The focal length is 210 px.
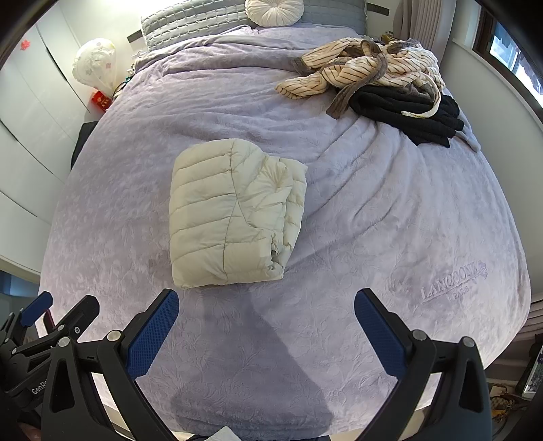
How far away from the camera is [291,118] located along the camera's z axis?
0.534m

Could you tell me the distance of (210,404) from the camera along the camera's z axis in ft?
0.832

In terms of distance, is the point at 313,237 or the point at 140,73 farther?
the point at 140,73

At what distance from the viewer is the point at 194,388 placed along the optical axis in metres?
0.270

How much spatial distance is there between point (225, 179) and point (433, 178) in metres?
0.501

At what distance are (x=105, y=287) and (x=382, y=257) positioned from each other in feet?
1.988

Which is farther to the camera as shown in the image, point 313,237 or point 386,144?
point 386,144

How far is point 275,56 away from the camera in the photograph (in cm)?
64.5

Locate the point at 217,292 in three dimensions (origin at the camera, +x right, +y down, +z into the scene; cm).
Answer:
(-8.7, 10.9, 35.0)

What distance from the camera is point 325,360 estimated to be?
0.267 m

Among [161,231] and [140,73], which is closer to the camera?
[161,231]

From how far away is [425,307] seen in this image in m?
0.294

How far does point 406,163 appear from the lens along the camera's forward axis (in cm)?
41.1

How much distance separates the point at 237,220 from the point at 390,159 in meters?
0.392

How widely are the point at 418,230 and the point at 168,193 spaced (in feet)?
1.886

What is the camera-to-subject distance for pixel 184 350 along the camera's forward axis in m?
0.307

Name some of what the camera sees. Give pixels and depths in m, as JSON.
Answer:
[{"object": "striped robe", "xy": [367, 69], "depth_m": 0.398}]

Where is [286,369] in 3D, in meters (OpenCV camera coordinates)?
(0.031, 0.213, 0.269)
